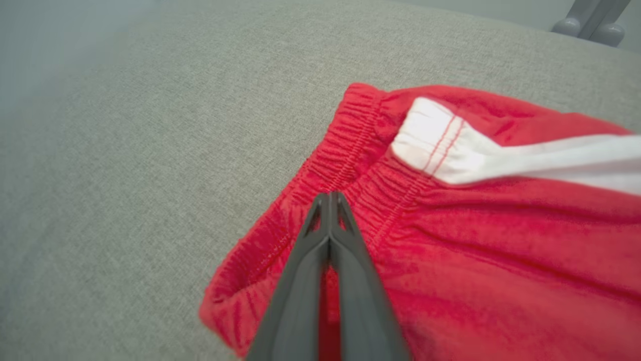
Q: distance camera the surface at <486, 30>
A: 18.8 cm.
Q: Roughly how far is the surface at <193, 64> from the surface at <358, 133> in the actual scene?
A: 18.3 cm.
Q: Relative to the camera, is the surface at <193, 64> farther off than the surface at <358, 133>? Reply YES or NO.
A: YES.
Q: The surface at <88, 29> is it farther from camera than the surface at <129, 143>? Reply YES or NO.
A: YES.
